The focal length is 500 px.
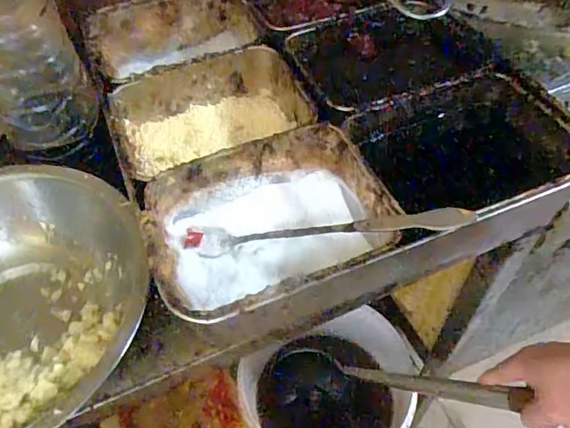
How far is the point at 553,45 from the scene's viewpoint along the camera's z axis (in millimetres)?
561

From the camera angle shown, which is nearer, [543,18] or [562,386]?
[562,386]

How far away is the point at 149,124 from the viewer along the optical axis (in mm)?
402

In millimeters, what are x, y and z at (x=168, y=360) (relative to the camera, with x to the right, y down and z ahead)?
(-71, 89, 303)

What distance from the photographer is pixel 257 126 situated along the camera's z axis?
409mm

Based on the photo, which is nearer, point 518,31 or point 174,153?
point 174,153

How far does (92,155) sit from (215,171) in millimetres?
89

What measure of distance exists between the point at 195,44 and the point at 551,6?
0.405m

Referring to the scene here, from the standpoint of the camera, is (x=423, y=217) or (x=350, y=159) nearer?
(x=423, y=217)

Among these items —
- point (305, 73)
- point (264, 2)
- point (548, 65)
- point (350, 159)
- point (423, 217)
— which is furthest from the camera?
point (548, 65)

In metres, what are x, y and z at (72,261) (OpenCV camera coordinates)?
(-0.149, 0.033, 0.346)

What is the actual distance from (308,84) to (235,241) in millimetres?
129

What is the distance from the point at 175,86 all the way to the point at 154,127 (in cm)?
3.8

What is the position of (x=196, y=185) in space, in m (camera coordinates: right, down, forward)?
(-0.058, -0.019, 0.331)

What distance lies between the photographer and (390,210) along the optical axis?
0.972ft

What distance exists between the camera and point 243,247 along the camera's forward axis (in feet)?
1.122

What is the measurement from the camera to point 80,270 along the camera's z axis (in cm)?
34.7

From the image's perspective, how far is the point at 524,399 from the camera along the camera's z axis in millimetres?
454

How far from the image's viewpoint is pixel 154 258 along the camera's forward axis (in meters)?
0.276

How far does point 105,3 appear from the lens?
430 mm

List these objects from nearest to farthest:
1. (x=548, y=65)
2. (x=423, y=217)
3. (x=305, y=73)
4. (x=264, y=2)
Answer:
(x=423, y=217), (x=305, y=73), (x=264, y=2), (x=548, y=65)

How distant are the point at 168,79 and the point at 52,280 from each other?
6.73 inches

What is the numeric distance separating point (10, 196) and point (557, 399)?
1.435ft
